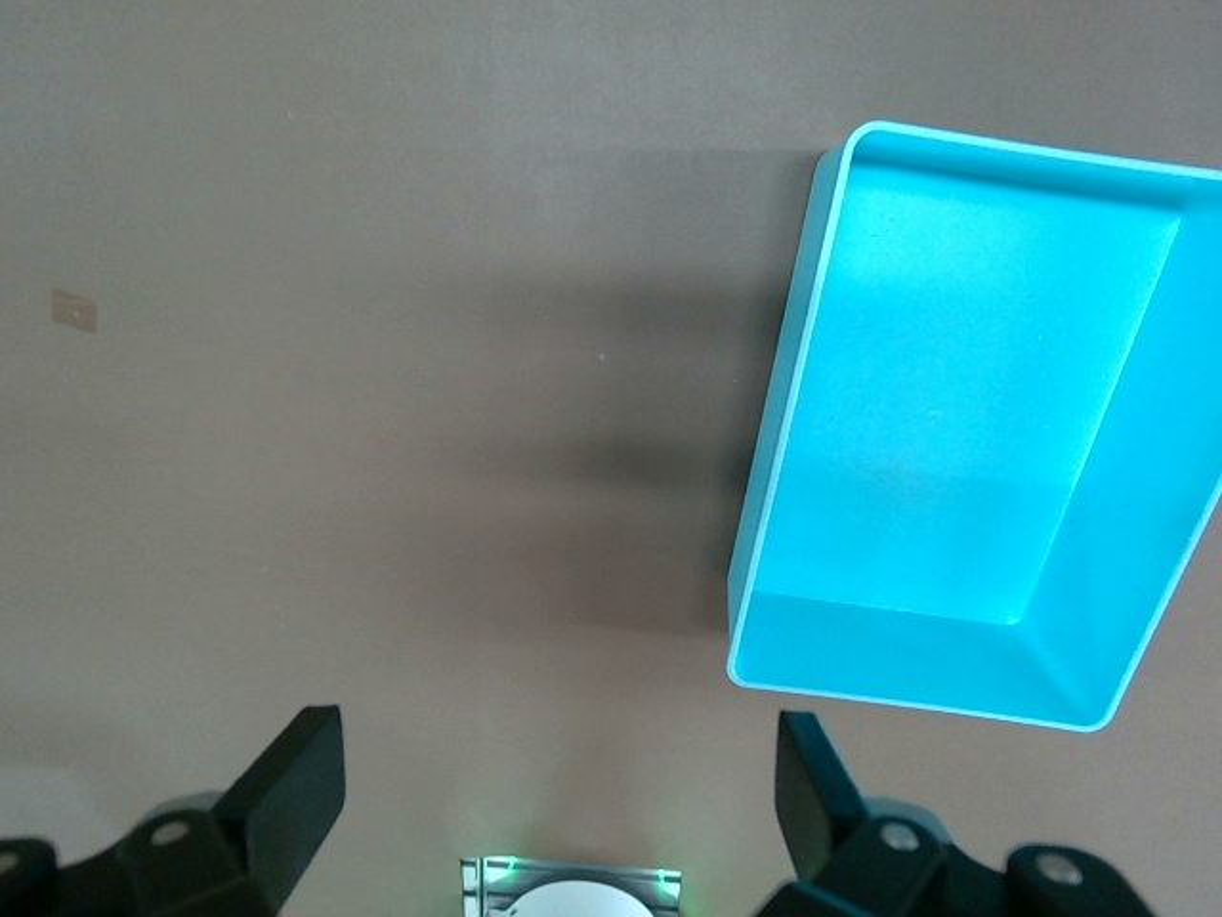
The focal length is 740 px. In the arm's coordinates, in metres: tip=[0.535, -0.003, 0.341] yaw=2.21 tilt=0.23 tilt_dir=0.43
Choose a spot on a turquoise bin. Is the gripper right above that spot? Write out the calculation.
Turquoise bin: pixel (986, 472)
Going straight down, the gripper lands at: (619, 375)
Offset right in the image: about 0.250 m
Offset up in the image: about -0.068 m
Image right, in the arm's axes = (cos(yaw), sin(yaw)) = (cos(2.21), sin(2.21)) = (-0.597, 0.803)
Image up, in the arm's axes = (-sin(yaw), cos(yaw)) = (-0.803, -0.597)
Move = offset right * image right + offset up * image up = 0.250 * (-0.597, 0.803) + (-0.068) * (-0.803, -0.597) = (-0.095, 0.241) m
Target = tip + move = (0.535, -0.003) + (-0.095, 0.241) = (0.440, 0.238) m
Distance to move = sqrt((-0.095)^2 + 0.241^2) = 0.259 m
Lined up (within 0.02 m)? 0.259 >= 0.02, so no
